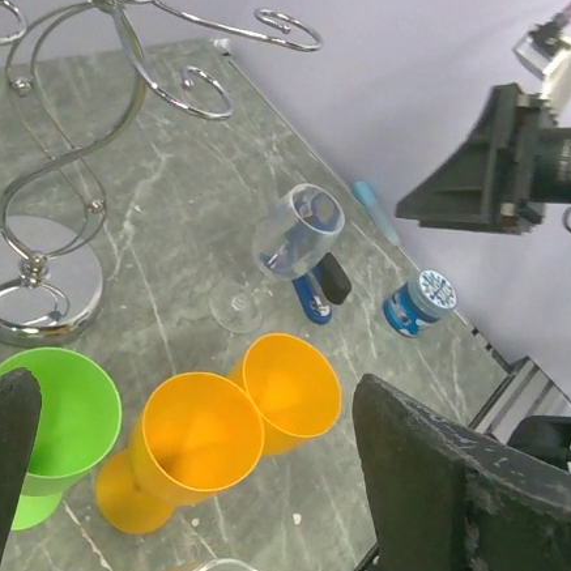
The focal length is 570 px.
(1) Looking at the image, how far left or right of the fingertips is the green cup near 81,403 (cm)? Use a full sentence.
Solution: The horizontal offset in the image from the tool tip to the green cup near 81,403 is 8.6cm left.
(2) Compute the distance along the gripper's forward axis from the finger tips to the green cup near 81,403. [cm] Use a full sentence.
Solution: The forward distance from the fingertips along the gripper's pointing direction to the green cup near 81,403 is 11.1cm.
